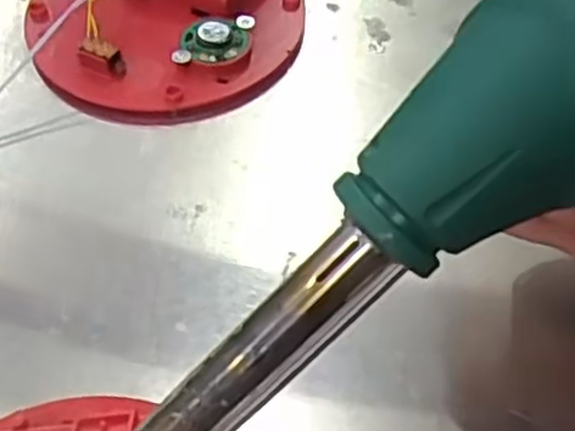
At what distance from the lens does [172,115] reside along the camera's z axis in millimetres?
322

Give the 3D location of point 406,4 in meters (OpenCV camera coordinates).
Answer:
(0.054, -0.097, 0.366)

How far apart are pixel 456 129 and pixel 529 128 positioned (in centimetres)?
1.3

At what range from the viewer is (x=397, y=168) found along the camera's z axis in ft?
0.501

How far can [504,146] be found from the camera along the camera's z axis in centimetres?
14.7

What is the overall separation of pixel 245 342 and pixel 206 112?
17.4 cm

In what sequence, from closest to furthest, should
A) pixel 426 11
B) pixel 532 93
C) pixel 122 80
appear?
pixel 532 93
pixel 122 80
pixel 426 11

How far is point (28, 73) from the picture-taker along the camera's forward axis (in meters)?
0.335

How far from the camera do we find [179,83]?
32.1cm

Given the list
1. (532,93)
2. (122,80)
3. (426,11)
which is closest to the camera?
(532,93)

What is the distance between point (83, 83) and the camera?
1.062 ft

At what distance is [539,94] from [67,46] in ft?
0.777

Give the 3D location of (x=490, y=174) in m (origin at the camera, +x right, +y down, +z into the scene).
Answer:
(0.037, -0.008, 0.148)

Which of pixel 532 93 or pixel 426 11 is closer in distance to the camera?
pixel 532 93

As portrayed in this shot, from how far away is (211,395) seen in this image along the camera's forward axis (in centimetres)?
16.9

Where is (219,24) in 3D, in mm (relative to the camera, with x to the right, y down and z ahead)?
(-28, -80, 330)

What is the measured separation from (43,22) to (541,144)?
0.267 metres

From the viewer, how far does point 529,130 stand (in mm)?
145

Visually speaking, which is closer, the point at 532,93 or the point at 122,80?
the point at 532,93

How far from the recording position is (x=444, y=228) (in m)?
0.152

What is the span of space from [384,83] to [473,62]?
187mm
